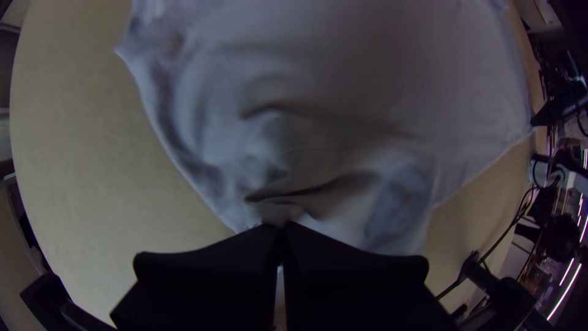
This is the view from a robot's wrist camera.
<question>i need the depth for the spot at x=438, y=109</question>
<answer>About 5.8 inches from the camera.</answer>
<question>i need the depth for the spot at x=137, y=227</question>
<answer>About 5.4 inches from the camera.</answer>
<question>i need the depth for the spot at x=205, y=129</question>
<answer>About 5.1 inches from the camera.</answer>
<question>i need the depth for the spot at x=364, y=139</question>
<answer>About 5.6 inches from the camera.</answer>
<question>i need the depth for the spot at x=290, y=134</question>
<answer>About 5.2 inches from the camera.</answer>
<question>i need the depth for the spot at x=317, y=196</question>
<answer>About 5.5 inches from the camera.</answer>
